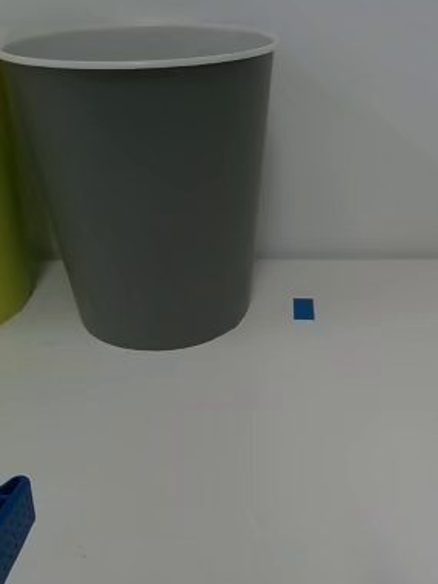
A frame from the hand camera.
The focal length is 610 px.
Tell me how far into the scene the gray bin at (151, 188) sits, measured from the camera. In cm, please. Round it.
Approx. 43 centimeters.

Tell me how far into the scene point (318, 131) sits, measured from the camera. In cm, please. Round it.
Approx. 57 centimeters.

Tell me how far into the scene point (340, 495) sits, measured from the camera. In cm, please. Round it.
Approx. 36 centimeters.

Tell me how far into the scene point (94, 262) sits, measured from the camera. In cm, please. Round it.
Approx. 48 centimeters.

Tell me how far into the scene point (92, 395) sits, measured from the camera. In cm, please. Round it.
Approx. 47 centimeters.

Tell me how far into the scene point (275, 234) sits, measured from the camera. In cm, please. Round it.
Approx. 64 centimeters.

